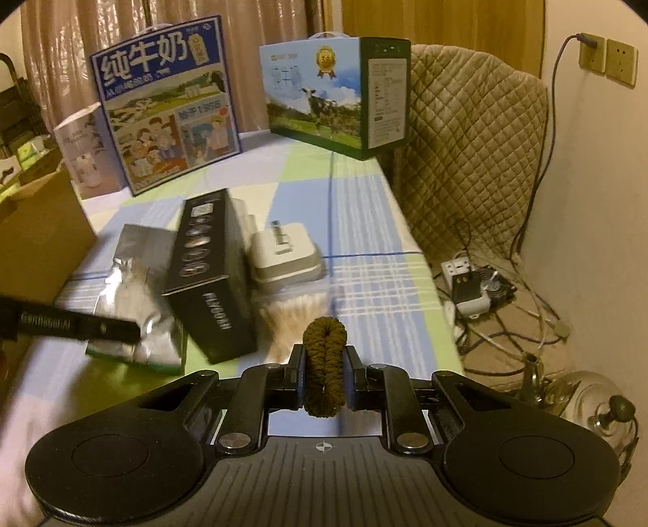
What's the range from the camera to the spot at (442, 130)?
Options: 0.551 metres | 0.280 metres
0.551 metres
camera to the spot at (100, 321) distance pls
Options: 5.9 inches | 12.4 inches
5.9 inches
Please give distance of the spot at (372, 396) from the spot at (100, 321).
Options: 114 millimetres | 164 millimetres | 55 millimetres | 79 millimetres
164 millimetres
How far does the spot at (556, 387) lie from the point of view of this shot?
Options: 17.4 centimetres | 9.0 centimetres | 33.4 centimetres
33.4 centimetres
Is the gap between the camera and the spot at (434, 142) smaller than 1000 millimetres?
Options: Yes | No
Yes
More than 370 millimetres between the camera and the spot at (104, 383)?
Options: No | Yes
No
